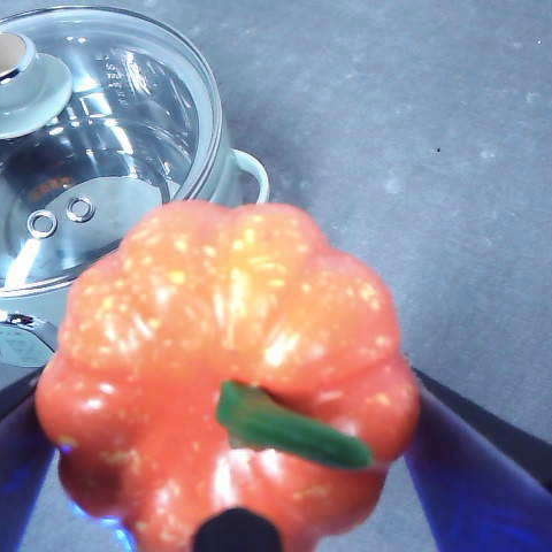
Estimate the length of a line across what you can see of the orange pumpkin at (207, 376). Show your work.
True size ≈ 7.5 cm
Edges: (41, 376), (413, 376)
Size in the image = 413 − 41 = 372 px
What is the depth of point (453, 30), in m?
0.54
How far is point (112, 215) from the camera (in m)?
0.44
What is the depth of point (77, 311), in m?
0.10
